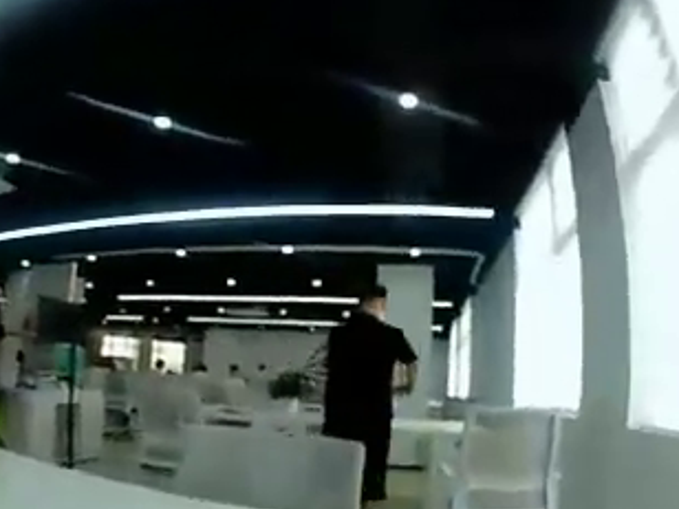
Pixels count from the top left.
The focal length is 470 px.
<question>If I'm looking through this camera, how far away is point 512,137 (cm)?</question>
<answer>It's 337.3 centimeters away.</answer>
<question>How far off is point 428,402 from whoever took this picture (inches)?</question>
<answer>Somewhere near 182.1 inches.</answer>
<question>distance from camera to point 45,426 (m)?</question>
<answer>Somewhere near 3.112 meters.</answer>
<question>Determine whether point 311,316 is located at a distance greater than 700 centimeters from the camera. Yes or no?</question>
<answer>no</answer>
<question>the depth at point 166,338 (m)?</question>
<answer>4.625 meters.</answer>
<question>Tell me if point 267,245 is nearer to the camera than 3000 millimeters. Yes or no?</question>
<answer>no</answer>
